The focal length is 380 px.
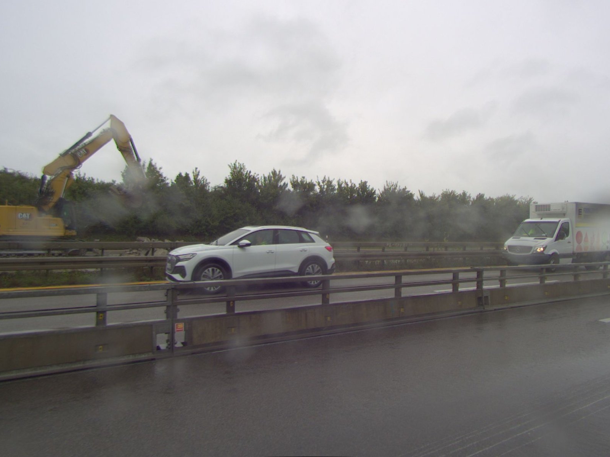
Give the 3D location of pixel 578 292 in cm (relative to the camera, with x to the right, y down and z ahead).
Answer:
(685, 153, 929)

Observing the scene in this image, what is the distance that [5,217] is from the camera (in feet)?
64.5

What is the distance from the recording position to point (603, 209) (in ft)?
58.8

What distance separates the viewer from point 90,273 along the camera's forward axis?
10903 millimetres

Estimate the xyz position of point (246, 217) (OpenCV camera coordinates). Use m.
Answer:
(-6.03, -1.14, 39.09)

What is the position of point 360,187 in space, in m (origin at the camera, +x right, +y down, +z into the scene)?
(7.18, -5.06, 48.50)

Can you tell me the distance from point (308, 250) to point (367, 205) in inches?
1572

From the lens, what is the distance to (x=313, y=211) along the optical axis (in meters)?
44.1

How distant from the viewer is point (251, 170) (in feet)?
139

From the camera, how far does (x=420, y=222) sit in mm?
52394

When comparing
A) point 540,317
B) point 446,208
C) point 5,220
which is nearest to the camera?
point 540,317

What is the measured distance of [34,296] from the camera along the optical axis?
7951mm

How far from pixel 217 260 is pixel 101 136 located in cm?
1759

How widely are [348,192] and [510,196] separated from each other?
32.5 m

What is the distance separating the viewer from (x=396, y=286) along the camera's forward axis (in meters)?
6.26

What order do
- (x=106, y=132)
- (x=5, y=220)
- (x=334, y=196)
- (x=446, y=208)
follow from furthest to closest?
(x=446, y=208), (x=334, y=196), (x=106, y=132), (x=5, y=220)

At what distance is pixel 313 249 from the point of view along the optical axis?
10.2 metres

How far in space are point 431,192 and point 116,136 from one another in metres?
43.0

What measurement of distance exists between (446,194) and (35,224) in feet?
167

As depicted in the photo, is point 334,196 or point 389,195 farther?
point 389,195

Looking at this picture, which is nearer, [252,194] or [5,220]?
[5,220]

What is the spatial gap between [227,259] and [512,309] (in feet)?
21.2
